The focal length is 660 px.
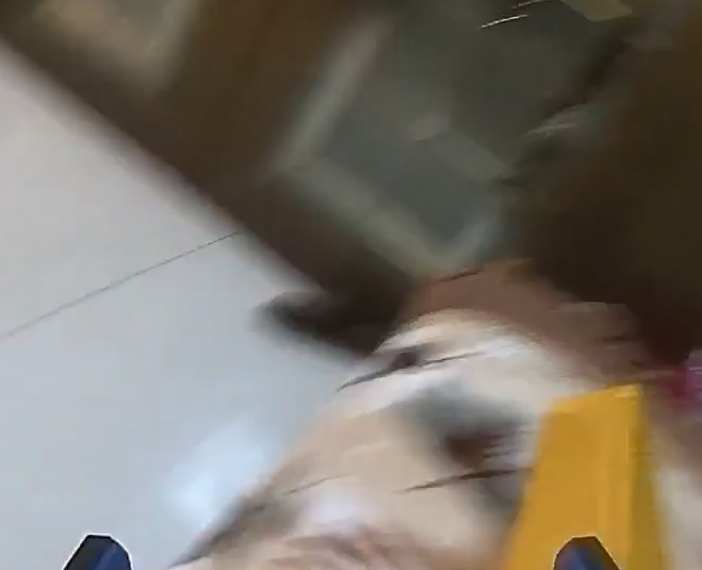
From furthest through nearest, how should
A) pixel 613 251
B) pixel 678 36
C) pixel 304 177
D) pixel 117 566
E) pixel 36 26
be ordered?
1. pixel 36 26
2. pixel 304 177
3. pixel 613 251
4. pixel 678 36
5. pixel 117 566

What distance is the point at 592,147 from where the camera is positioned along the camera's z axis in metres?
1.00

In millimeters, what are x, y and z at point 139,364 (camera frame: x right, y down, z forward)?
(-293, 106, 870)

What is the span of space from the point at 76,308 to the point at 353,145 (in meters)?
0.57

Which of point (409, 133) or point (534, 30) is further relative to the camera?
point (409, 133)

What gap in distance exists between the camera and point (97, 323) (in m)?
0.89

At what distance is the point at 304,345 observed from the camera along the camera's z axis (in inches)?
43.05

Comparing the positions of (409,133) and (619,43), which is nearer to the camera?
(619,43)

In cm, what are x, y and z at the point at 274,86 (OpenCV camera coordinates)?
(-14.6, -38.5, 122.3)

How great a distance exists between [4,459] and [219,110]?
2.802 ft

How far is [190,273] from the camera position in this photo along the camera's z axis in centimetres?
110.3

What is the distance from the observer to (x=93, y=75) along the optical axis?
1.41m

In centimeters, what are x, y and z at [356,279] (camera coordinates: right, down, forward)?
(1.0, -1.0, 125.1)

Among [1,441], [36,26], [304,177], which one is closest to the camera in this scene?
[1,441]

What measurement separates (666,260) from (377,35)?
0.62m

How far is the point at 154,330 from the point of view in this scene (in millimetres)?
943

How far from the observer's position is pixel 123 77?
1.37 metres

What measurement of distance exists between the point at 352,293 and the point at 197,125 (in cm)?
47.9

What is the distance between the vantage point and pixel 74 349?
0.83 meters

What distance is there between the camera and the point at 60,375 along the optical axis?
78.1 cm

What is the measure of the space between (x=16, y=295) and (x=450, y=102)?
76.3 centimetres

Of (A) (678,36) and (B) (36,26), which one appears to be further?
(B) (36,26)

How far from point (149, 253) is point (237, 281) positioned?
163 mm
